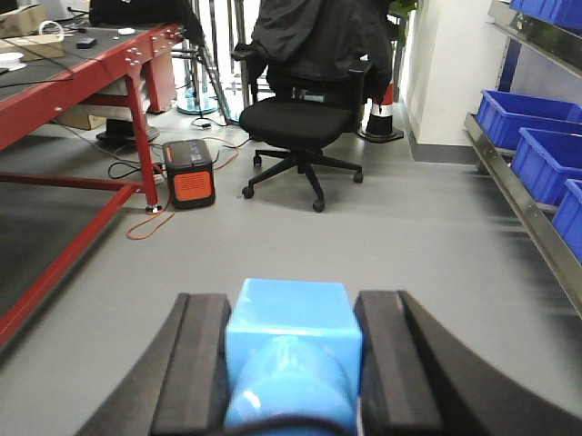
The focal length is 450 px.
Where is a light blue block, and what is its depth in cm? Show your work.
Location: (291, 349)
Edge pixels: (226, 353), (361, 359)
Size in the image = √((361 - 226)² + (359 - 353)²) = 135 px
Physical size ≈ 2.9 cm
Depth = focal length · physical size / size in the image = 450 · 2.9 / 135 = 9.7 cm
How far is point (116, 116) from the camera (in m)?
2.02
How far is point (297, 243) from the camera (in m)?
1.98
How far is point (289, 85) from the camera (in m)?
2.40
